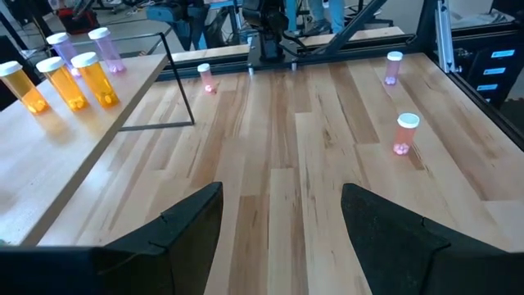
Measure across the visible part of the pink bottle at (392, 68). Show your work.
Physical size ~ 6.6 cm
Edges: (391, 85), (395, 51)
Size in the image = sqrt((395 - 391)**2 + (85 - 51)**2) = 34 px
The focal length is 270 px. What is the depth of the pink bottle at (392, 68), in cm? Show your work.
Distance from the camera = focal length * physical size / size in the image = 270 * 6.6 / 34 = 52.4 cm
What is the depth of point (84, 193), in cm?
43.6
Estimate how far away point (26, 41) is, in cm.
352.4
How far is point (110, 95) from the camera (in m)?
0.327
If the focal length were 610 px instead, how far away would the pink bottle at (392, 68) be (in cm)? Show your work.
Distance from the camera = focal length * physical size / size in the image = 610 * 6.6 / 34 = 118.4 cm
